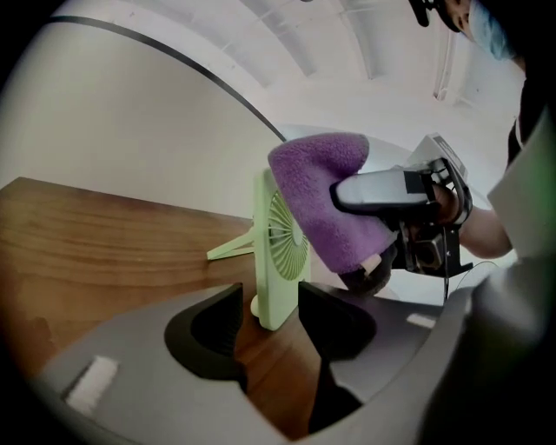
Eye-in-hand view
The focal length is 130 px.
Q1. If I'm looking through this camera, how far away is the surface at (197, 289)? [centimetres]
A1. 11.2

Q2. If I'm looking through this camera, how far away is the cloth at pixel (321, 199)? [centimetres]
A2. 10.5

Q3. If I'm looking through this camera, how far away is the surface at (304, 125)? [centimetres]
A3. 230.4

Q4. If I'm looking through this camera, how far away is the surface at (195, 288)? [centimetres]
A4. 11.2

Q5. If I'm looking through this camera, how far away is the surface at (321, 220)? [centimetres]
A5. 10.6

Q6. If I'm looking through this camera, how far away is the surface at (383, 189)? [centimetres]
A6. 9.2

